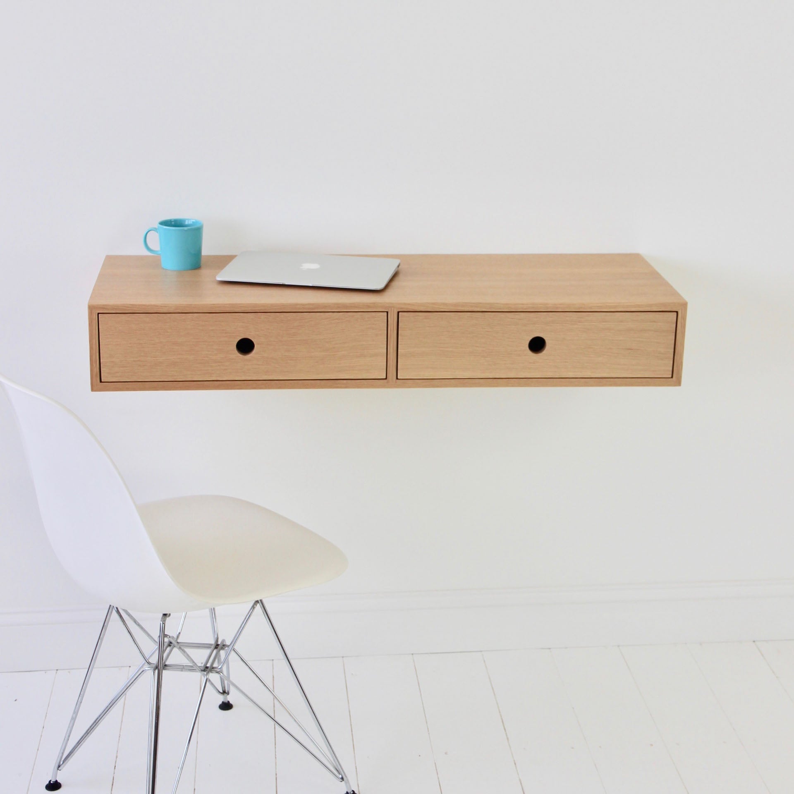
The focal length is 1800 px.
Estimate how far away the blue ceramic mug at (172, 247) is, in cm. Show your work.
Endpoints: (143, 244), (201, 244)
Actual size ~ 10.4 cm
Size in the image = 201 - 143 = 58 px
Depth = focal length * actual size / size in the image = 1800 * 10.4 / 58 = 322.8 cm
